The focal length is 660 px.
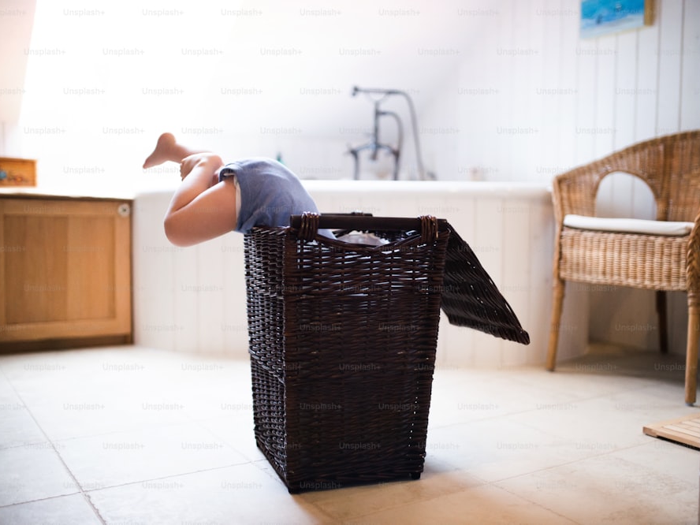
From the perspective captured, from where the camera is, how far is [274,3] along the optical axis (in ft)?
11.0

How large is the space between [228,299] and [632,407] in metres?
1.60

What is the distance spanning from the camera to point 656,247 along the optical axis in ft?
7.17

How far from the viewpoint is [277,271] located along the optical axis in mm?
1369

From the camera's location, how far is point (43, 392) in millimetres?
2223

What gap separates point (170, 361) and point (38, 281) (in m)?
0.73

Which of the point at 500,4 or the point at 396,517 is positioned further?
the point at 500,4

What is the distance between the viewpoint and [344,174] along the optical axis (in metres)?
4.25

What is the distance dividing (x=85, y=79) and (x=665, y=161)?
282 centimetres

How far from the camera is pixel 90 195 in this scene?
9.72 ft

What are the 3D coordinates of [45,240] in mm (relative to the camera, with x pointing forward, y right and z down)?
(2917, -1329, -98)

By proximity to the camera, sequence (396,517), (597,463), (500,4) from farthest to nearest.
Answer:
1. (500,4)
2. (597,463)
3. (396,517)

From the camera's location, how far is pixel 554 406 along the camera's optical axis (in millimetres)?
2082

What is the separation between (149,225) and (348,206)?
950 millimetres

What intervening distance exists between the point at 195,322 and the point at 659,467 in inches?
74.8

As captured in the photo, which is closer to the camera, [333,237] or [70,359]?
[333,237]

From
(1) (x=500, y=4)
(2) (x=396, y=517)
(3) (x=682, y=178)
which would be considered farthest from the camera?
(1) (x=500, y=4)

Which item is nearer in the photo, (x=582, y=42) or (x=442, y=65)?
(x=582, y=42)

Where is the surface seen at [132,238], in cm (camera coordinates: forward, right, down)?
(309, -101, -11)

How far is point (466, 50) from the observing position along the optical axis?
12.9ft

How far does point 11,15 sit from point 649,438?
9.45 ft

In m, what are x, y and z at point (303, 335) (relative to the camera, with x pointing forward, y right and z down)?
(1.35, -0.10, 0.15)

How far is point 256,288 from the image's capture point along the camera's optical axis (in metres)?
1.53
